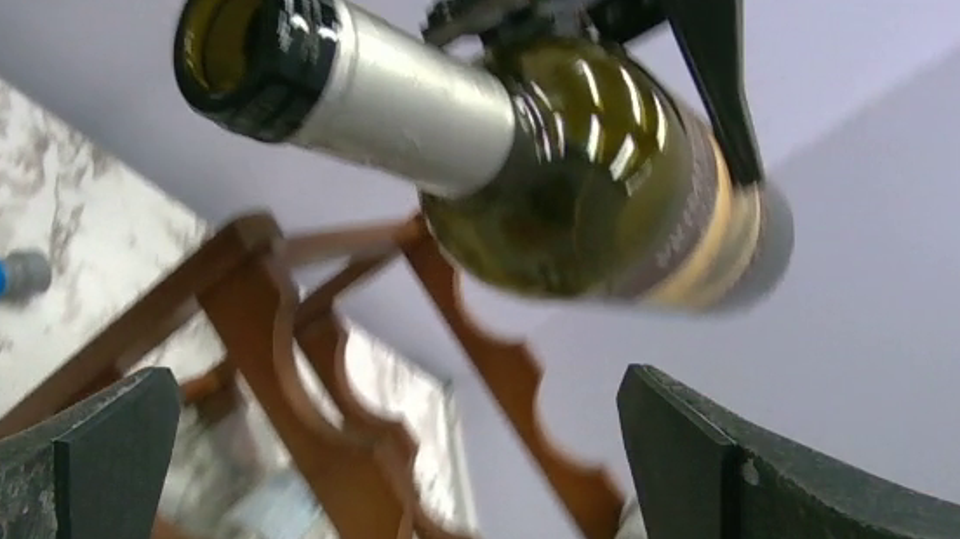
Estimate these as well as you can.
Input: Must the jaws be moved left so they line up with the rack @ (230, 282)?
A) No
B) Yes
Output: B)
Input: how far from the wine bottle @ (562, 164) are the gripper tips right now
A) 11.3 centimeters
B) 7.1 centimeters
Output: B)
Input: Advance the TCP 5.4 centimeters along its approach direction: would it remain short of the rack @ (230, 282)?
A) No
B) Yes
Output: B)
